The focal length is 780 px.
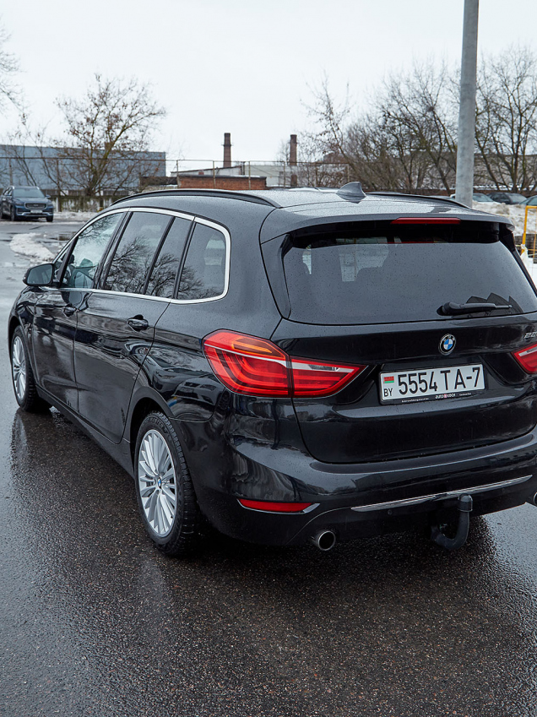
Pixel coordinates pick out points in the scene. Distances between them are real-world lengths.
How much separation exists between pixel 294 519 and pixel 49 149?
142 feet

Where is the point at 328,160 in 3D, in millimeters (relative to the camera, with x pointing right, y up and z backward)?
(2271, 7467, -29148)

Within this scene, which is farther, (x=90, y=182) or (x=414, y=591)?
(x=90, y=182)

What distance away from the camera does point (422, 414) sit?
318cm

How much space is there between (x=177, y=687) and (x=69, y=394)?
8.44 feet

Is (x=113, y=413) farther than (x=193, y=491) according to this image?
Yes

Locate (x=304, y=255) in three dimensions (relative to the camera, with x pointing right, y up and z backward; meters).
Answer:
(0.15, 0.42, -3.17)

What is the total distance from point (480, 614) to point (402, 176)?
28.3 meters

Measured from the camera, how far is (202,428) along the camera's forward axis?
3.30m

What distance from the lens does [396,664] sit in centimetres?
296

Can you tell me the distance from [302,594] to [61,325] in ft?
8.20

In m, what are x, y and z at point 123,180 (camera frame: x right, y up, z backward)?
(-7.99, 9.83, -42.77)

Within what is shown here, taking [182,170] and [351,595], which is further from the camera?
[182,170]

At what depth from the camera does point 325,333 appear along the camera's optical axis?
3.02 metres

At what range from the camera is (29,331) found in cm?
575

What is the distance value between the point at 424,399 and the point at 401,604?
2.99 feet

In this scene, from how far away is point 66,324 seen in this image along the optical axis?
4937 millimetres

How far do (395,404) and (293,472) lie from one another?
0.49m

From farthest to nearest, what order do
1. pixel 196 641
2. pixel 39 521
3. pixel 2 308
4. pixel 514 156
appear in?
pixel 514 156
pixel 2 308
pixel 39 521
pixel 196 641

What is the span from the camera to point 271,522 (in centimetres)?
315

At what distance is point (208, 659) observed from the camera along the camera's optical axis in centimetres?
296

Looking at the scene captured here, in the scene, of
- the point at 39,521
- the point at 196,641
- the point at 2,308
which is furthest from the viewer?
the point at 2,308

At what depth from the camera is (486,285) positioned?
11.2 ft
